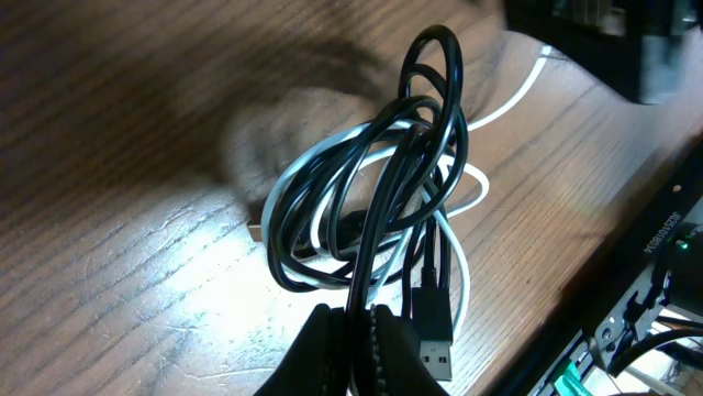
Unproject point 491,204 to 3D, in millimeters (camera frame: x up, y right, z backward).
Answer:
(-3, 81, -211)

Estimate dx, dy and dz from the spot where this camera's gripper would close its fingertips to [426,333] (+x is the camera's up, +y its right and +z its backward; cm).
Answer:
(-1.0, 2.5, -2.1)

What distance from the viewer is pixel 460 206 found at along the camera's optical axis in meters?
0.198

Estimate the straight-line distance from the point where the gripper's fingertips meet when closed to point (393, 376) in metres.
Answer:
0.036

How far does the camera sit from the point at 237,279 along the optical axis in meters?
0.148

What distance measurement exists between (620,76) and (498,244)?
0.133 m

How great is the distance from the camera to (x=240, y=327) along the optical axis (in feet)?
0.503

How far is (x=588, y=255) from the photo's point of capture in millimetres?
280

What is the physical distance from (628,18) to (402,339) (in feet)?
0.351

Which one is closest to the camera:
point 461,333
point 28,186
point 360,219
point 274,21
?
point 28,186

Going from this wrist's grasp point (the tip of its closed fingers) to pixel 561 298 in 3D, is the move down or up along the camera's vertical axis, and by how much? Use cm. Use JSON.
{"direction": "down", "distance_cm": 4.4}

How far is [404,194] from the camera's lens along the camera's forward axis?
111 mm

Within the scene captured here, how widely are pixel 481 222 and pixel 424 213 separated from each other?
107 mm

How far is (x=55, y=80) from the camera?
0.346 ft

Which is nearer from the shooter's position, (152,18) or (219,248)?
(152,18)

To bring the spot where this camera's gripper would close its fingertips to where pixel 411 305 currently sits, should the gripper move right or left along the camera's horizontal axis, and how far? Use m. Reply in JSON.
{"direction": "right", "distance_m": 0.021}

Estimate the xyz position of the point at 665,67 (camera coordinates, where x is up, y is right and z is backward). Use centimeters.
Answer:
(4.0, 9.4, -10.7)

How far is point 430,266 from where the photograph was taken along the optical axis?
0.129 m

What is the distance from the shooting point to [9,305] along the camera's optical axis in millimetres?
113

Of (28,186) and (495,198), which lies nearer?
(28,186)

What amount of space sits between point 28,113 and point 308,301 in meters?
0.122

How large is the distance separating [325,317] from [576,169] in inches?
9.10

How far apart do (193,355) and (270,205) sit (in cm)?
7.6

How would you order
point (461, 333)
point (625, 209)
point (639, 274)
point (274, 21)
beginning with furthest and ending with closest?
1. point (625, 209)
2. point (639, 274)
3. point (461, 333)
4. point (274, 21)

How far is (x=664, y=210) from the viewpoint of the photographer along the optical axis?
0.291 m

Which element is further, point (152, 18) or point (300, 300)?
point (300, 300)

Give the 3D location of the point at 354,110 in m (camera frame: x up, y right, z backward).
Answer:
(0.038, 0.000, -0.154)
